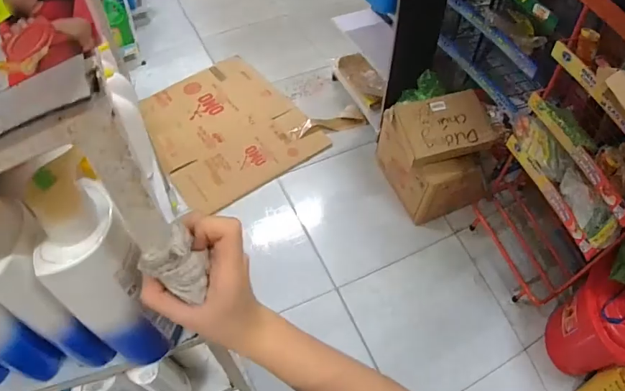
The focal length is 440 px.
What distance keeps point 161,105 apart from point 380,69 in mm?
970

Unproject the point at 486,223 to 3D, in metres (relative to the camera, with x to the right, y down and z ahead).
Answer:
(0.643, 0.099, 1.530)

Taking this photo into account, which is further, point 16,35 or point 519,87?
point 519,87

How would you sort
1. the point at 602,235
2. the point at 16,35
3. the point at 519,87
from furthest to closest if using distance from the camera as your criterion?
the point at 519,87 > the point at 602,235 > the point at 16,35

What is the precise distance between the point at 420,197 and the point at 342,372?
47.07 inches

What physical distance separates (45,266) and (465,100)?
4.575 feet

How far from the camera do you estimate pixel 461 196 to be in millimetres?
1461

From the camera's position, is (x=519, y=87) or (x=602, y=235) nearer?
(x=602, y=235)

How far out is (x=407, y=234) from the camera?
154.8 cm

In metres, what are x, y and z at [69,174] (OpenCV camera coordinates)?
(-0.137, -0.013, 0.222)

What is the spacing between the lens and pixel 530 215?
1527 millimetres

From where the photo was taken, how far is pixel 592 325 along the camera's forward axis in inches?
40.86

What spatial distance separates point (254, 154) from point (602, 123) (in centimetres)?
139.6

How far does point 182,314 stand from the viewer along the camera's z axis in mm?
272

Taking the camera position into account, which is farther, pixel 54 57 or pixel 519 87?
pixel 519 87

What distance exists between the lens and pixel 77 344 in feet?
1.086

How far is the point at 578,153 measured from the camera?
3.263ft

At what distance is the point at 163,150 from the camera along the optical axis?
1.691 metres

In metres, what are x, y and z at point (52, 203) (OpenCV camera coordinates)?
(-0.148, 0.004, 0.221)

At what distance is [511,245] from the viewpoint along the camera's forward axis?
58.69 inches

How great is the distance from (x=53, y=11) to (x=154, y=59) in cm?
208.3

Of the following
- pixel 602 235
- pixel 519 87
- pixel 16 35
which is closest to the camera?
pixel 16 35

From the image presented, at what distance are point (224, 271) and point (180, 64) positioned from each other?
1.933 metres
